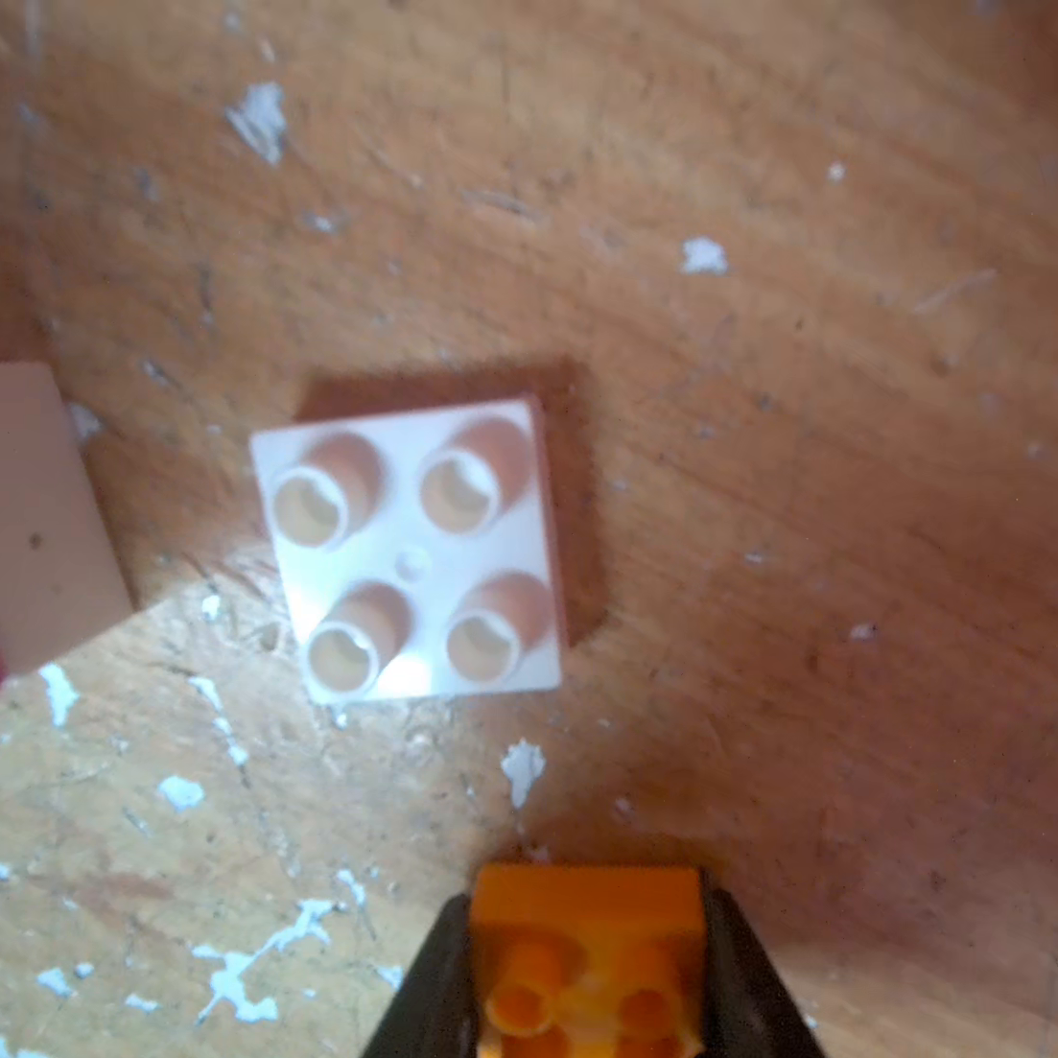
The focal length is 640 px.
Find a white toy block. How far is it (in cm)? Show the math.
Pixel: (407, 505)
Endpoints: (393, 415), (426, 696)
Size in pixels = sqrt((426 - 393)^2 + (696 - 415)^2) = 283 px
Physical size ≈ 3.1 cm
Distance = focal length * physical size / size in pixels = 640 * 3.1 / 283 = 7.0 cm
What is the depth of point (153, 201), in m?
0.073
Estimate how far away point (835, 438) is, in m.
0.076
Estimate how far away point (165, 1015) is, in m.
0.109
